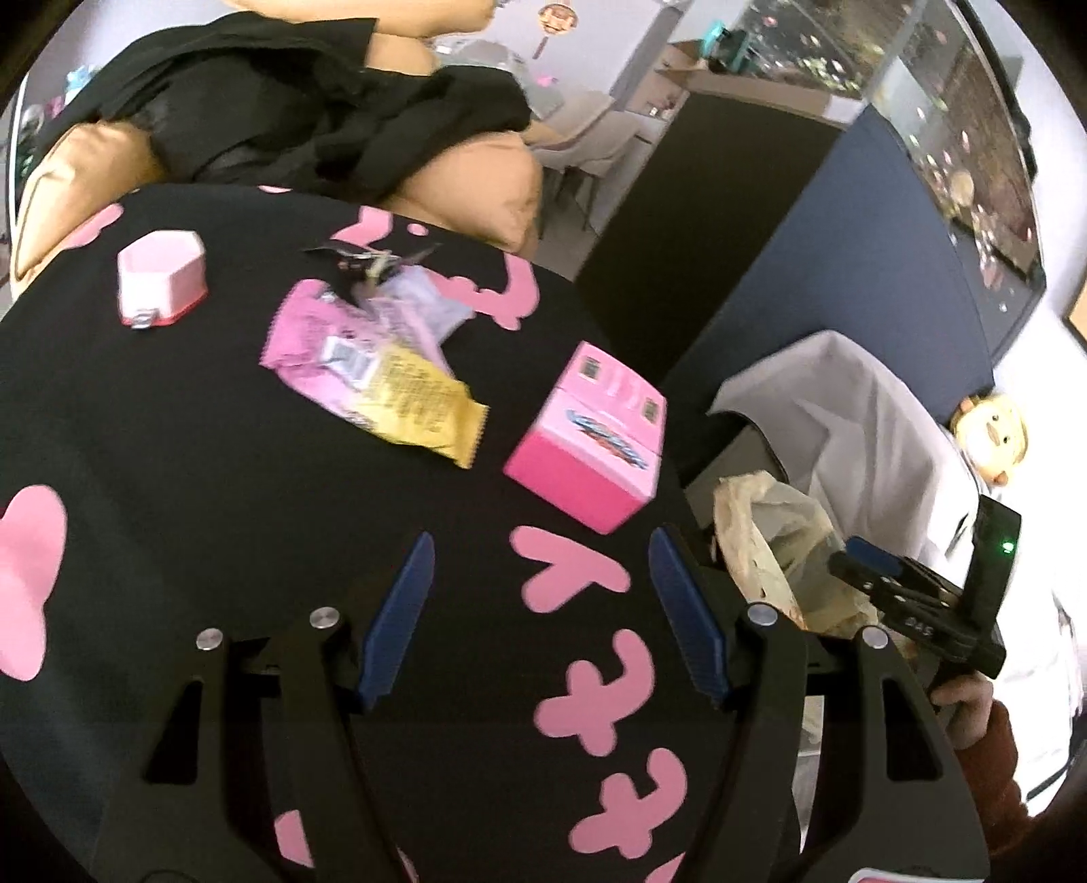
**Question:** Compared to 9 cm, is the pink box located at (590, 452) wider? Write 1 for yes and 0 for no.
**Answer:** 0

**Question:** Compared to 1.9 cm, is the yellow wrapper wider? Write 1 for yes and 0 for no.
**Answer:** 1

**Question:** Give the depth of the yellow wrapper relative to the camera.
**Answer:** Approx. 20.2 cm

**Question:** what is distance of the pink box located at (590, 452) to the camera
**Answer:** Approx. 20.8 cm

